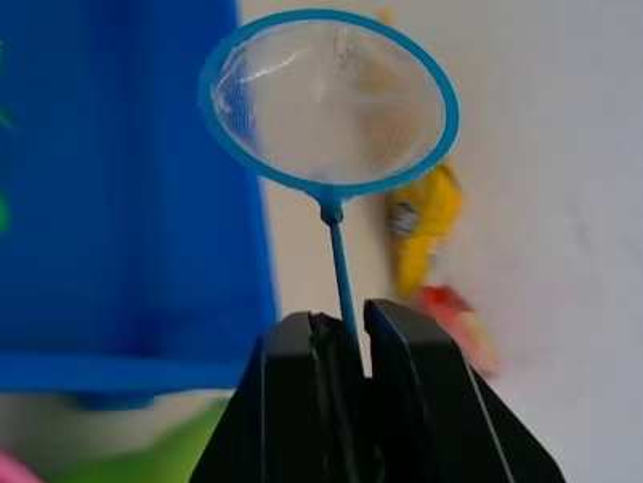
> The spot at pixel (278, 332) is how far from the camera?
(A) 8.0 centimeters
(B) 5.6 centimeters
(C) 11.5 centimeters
(A)
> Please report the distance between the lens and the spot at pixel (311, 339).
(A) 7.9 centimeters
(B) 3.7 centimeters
(A)
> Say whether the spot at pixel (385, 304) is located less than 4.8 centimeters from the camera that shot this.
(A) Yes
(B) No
(B)
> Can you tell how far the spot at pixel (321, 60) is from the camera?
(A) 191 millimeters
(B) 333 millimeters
(A)
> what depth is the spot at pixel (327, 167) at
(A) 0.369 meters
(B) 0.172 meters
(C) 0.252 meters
(B)
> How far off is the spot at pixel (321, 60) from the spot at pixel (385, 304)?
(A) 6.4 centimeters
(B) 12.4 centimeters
(B)
